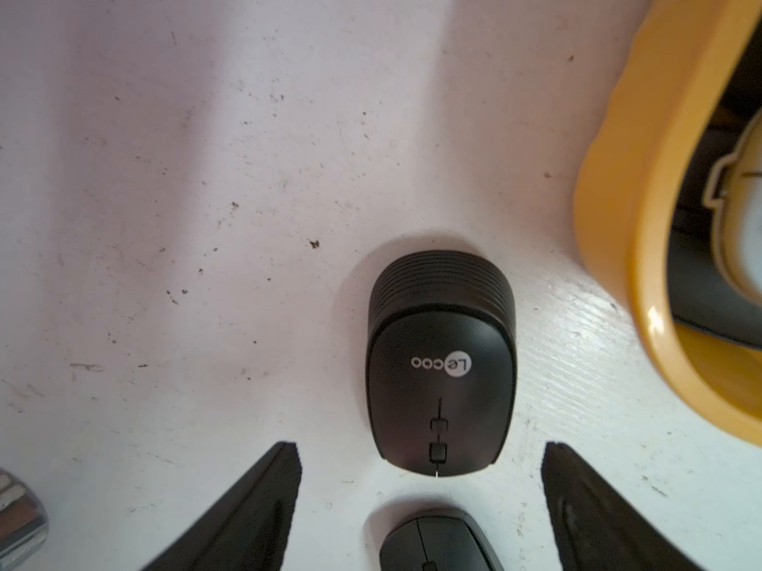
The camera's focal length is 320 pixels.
- How far sideways must you move the gripper to be aligned with the branded black mouse at (x=442, y=366)?
- right by 0.8 cm
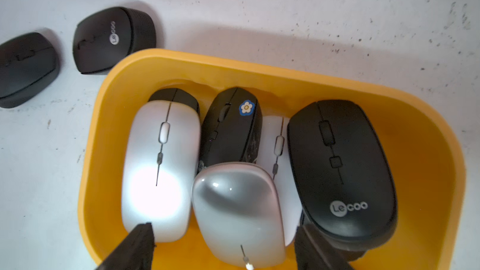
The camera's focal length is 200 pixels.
- How far sideways must you move the gripper to be aligned with the silver mouse?
- right by 0.4 cm
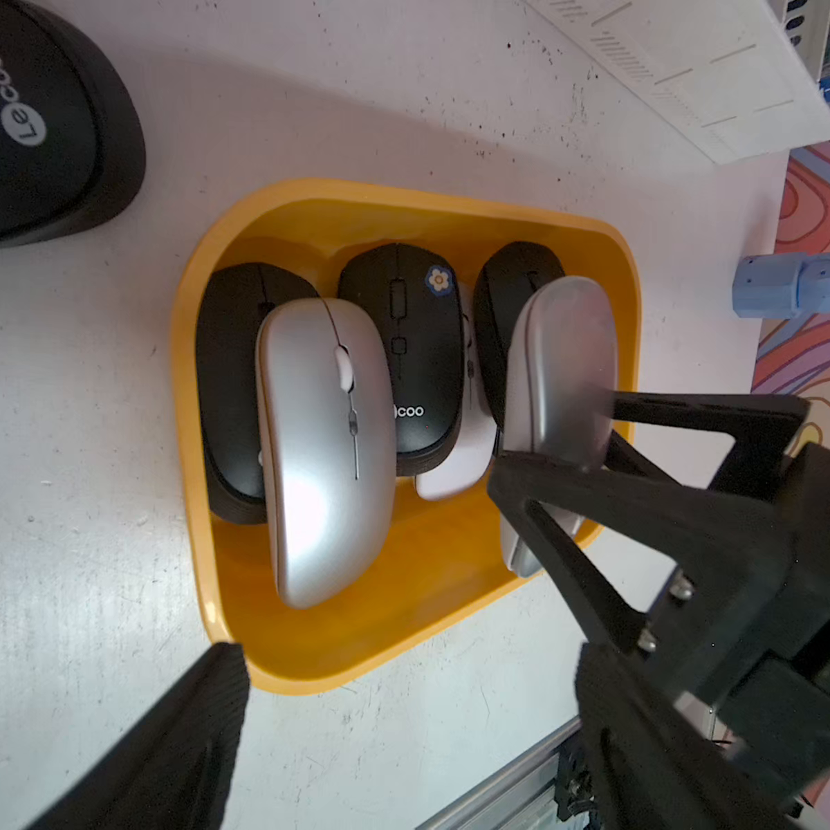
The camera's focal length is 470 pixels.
- How far sideways must you move the gripper to be aligned with the silver mouse at (x=563, y=372)?
- right by 5.7 cm
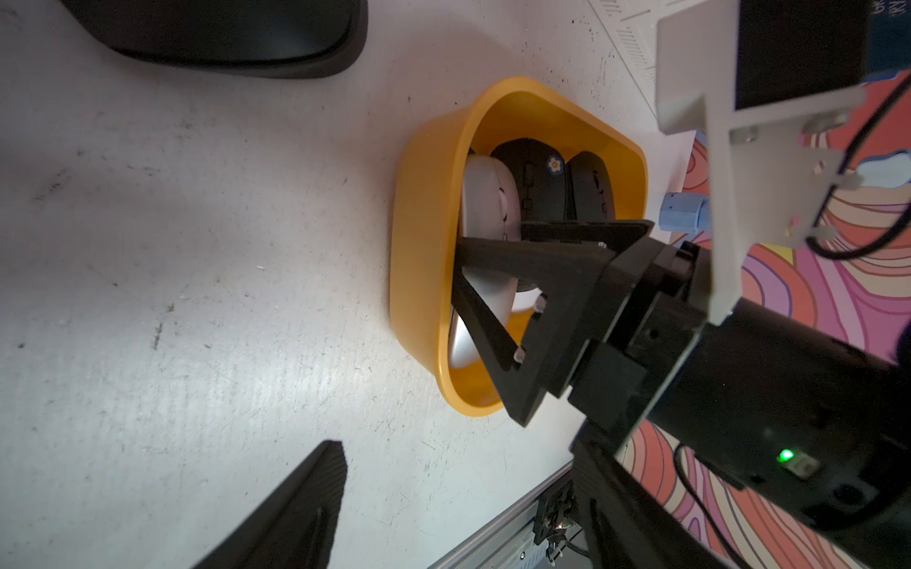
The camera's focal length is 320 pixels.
- How far sideways must you move the gripper to be aligned with the green light at (x=785, y=456)?
- right by 10.9 cm
